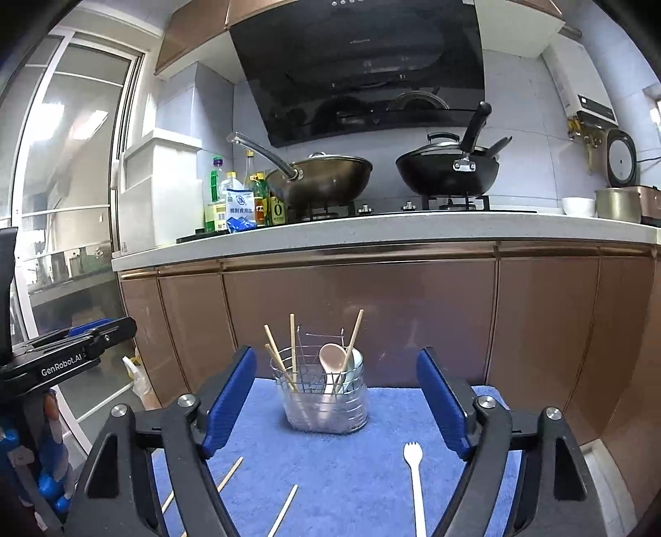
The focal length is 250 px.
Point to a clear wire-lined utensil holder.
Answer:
(326, 405)

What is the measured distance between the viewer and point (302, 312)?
1.619ft

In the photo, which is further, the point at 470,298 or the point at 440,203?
the point at 440,203

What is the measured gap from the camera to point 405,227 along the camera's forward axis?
40.4cm

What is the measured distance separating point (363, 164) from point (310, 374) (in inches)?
21.16

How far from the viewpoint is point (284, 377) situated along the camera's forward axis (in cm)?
37.6

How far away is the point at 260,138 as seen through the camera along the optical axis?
985 mm

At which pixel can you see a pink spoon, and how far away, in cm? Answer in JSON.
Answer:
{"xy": [332, 357], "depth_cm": 38.6}

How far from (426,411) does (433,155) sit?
560mm

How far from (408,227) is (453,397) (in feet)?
1.178

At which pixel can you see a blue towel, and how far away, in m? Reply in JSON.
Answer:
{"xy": [372, 455], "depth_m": 0.314}

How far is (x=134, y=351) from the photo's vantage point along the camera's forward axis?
0.863 m

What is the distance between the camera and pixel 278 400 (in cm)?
46.7

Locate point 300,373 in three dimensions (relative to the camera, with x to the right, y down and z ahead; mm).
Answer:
(-56, 145, 383)

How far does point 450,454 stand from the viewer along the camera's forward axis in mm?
282

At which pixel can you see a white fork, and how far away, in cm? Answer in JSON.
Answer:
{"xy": [415, 475], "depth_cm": 25.9}

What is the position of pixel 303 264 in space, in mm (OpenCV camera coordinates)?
(-61, -32, 469)

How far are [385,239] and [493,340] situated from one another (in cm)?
28.8

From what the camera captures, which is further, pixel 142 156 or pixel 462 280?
pixel 142 156

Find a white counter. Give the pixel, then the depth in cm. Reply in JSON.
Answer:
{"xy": [372, 230], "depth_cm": 41.8}

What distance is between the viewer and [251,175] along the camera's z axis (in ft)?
2.644
